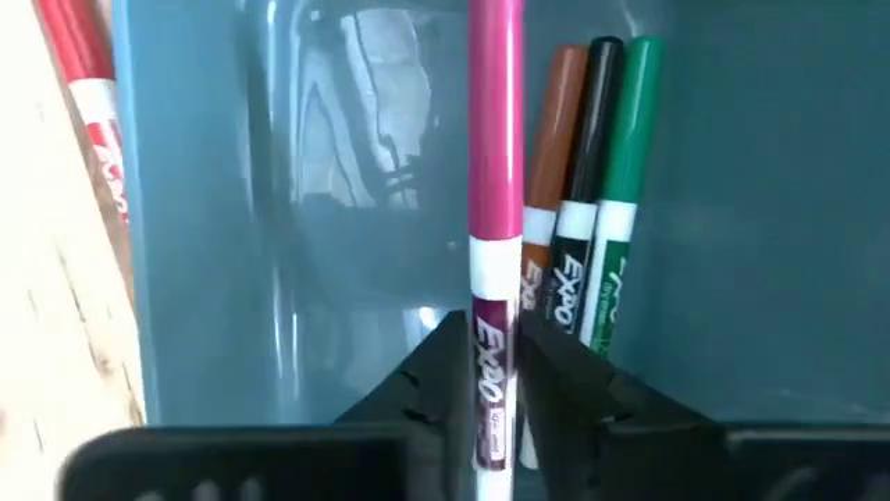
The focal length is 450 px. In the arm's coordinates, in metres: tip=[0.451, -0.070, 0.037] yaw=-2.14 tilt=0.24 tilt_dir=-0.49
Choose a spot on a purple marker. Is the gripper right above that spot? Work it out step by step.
Purple marker: at (490, 231)
Where the gripper would land: (496, 326)
Gap right in the image ~ -0.003 m
Gap up in the image ~ 0.024 m
Image right, in the arm's axes = (cos(yaw), sin(yaw)) = (cos(-2.14), sin(-2.14)) = (-0.539, -0.842)
Image up, in the arm's axes = (-sin(yaw), cos(yaw)) = (0.842, -0.539)
Move = gap right * image right + gap up * image up = -0.003 * (-0.539, -0.842) + 0.024 * (0.842, -0.539) = (0.022, -0.010) m
Target = tip + move = (0.451, -0.070) + (0.022, -0.010) = (0.473, -0.080) m
Distance to move = sqrt(0.022**2 + (-0.010)**2) = 0.024 m
Lined up (within 0.02 m)? 0.024 >= 0.02, so no
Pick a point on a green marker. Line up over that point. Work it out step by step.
Green marker: at (634, 116)
Where the gripper would land: (496, 326)
Gap right in the image ~ 0.040 m
Gap up in the image ~ 0.054 m
Image right, in the arm's axes = (cos(yaw), sin(yaw)) = (cos(-2.14), sin(-2.14)) = (-0.539, -0.842)
Image up, in the arm's axes = (-sin(yaw), cos(yaw)) = (0.842, -0.539)
Move = gap right * image right + gap up * image up = 0.040 * (-0.539, -0.842) + 0.054 * (0.842, -0.539) = (0.024, -0.063) m
Target = tip + move = (0.451, -0.070) + (0.024, -0.063) = (0.475, -0.133) m
Distance to move = sqrt(0.024**2 + (-0.063)**2) = 0.067 m
Lined up before moving (within 0.02 m)? 0.067 >= 0.02, so no
